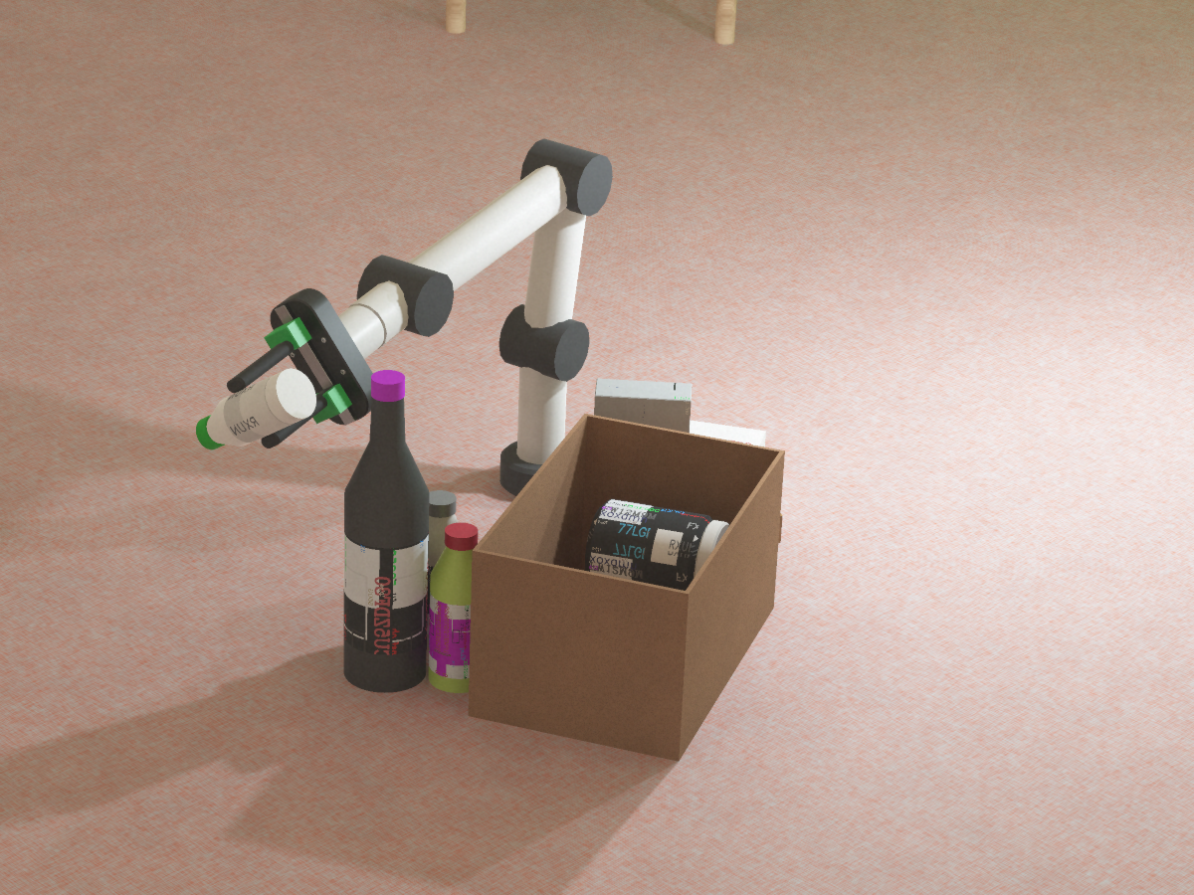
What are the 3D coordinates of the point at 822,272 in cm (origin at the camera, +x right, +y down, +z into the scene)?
(26.8, -20.8, 387.5)

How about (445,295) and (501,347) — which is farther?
(501,347)

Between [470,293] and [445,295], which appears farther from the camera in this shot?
[470,293]

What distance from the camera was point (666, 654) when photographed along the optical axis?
2.844 metres

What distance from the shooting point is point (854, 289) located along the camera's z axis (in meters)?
3.834

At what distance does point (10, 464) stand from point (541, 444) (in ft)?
1.800

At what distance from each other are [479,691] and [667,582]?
0.726ft

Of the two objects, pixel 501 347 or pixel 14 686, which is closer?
pixel 14 686

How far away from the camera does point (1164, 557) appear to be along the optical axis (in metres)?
3.266

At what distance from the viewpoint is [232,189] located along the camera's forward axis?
13.247ft

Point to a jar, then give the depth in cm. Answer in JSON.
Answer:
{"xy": [651, 543], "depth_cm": 303.2}

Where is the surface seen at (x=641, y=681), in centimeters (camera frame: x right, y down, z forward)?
(3.9, 20.6, 286.5)

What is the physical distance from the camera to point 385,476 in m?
2.888

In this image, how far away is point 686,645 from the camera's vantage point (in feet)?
9.302

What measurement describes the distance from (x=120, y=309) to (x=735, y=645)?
3.339ft

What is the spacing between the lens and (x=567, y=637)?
9.419 feet

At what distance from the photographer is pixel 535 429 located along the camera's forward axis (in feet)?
10.834

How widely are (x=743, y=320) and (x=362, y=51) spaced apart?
99.3 centimetres
